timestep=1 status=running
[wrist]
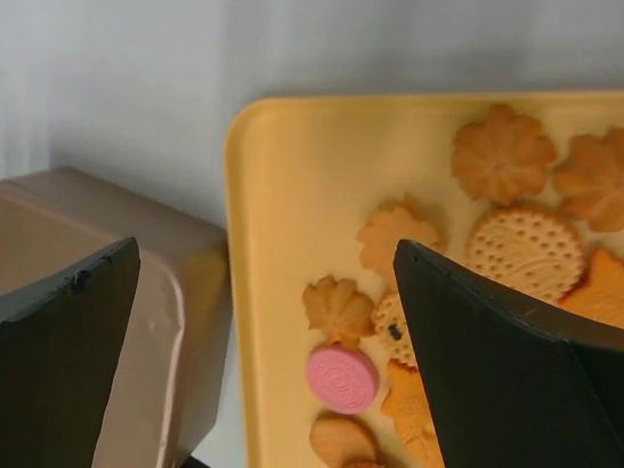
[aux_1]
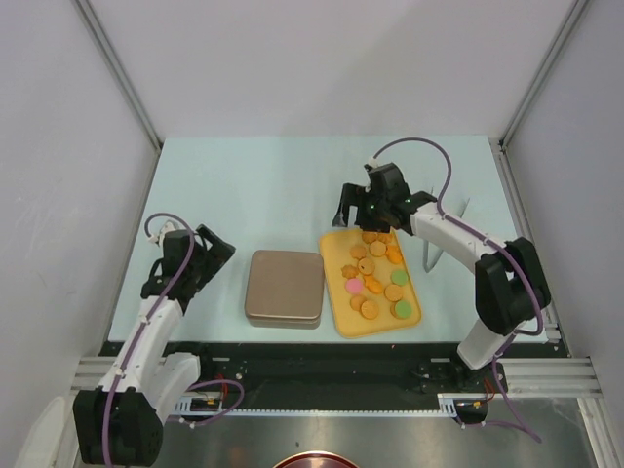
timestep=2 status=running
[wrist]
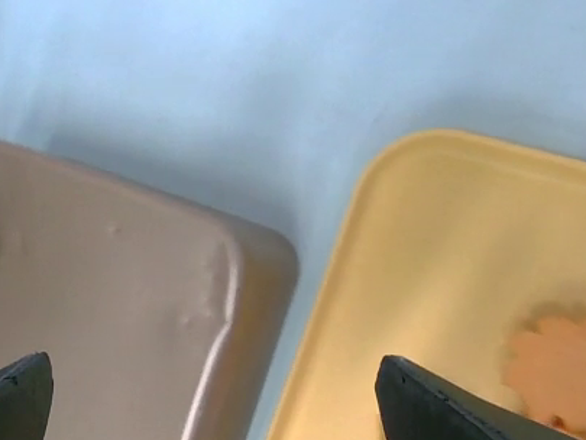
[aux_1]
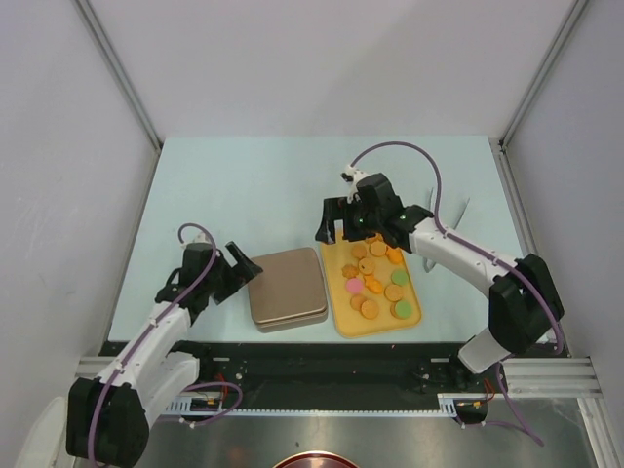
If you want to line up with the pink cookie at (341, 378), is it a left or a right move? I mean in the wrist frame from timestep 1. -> right
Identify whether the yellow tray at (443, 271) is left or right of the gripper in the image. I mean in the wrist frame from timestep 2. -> right
